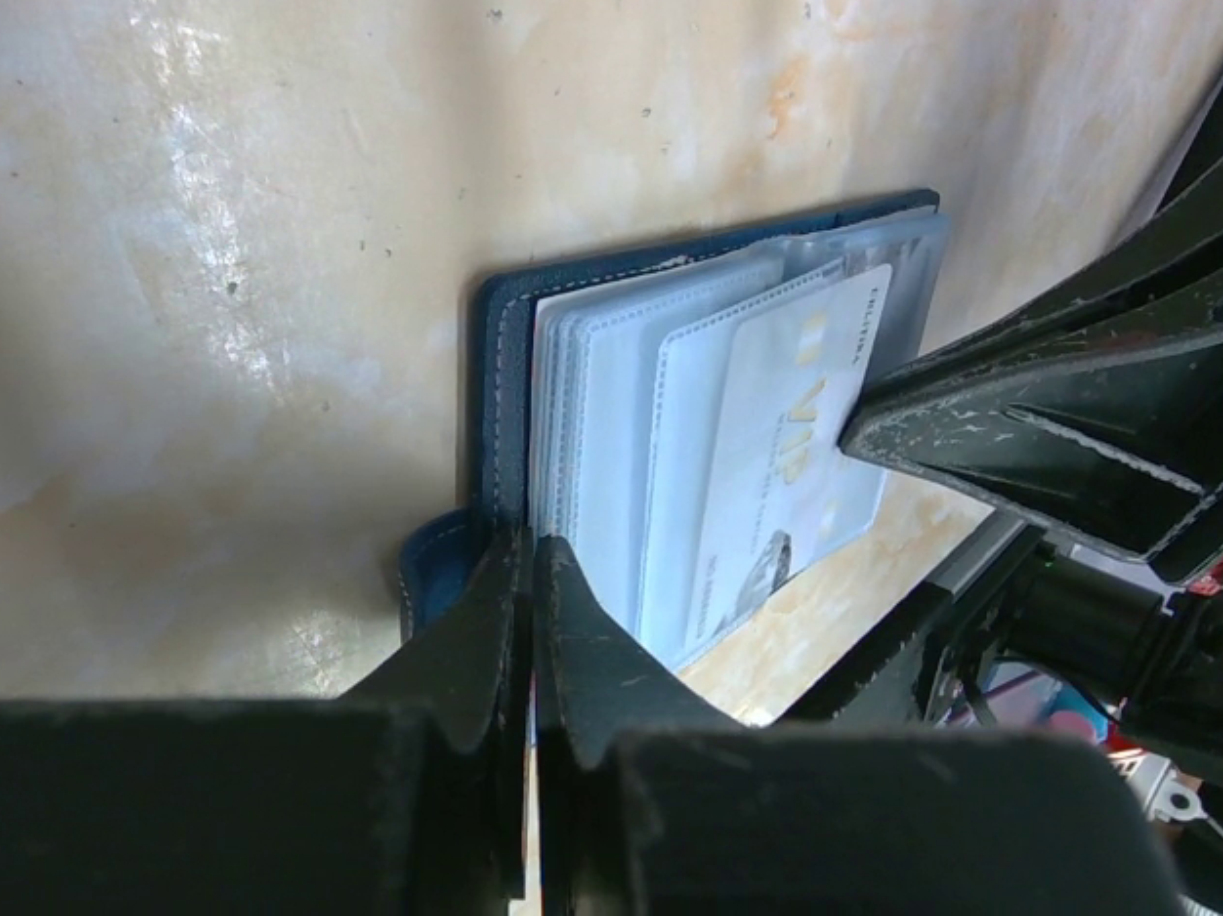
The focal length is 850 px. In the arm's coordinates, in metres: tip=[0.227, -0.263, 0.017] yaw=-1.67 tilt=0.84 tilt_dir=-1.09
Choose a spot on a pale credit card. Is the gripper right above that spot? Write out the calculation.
Pale credit card: pixel (792, 497)
Going straight down, the gripper lands at: (498, 539)
Gap right in the image ≈ 0.082 m
Gap up in the image ≈ -0.017 m (measured in the arm's xy plane; from this camera angle, the point appears above the landing spot)
Image right, in the arm's axes = (cos(yaw), sin(yaw)) = (cos(-1.67), sin(-1.67)) = (-0.099, -0.995)
Image up, in the arm's axes = (-sin(yaw), cos(yaw)) = (0.995, -0.099)
Move = gap right × image right + gap up × image up = 0.082 × (-0.099, -0.995) + (-0.017) × (0.995, -0.099) = (-0.025, -0.080) m
New position = tip + move = (0.227, -0.263) + (-0.025, -0.080) = (0.202, -0.343) m
Distance to move = √((-0.025)² + (-0.080)²) = 0.084 m
Lined up (within 0.02 m)? 0.084 ≥ 0.02, so no
